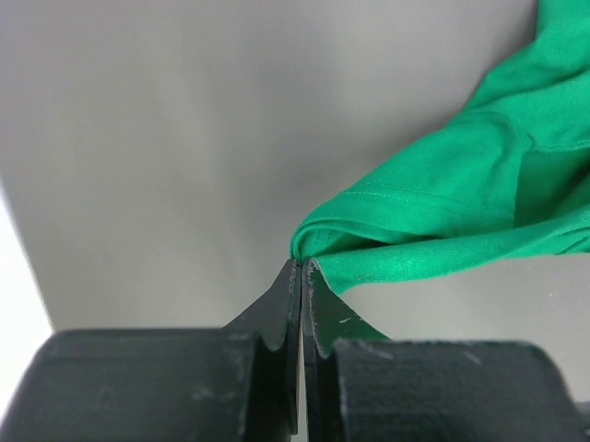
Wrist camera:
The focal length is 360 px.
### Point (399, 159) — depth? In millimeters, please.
Approx. 221 mm

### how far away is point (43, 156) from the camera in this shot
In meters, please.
Approx. 0.290 m

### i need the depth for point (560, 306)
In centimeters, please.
Approx. 26.9 cm

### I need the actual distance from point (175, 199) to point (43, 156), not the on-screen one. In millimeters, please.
Approx. 116 mm

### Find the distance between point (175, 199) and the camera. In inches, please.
Approx. 11.2 in

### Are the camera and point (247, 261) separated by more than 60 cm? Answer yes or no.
No

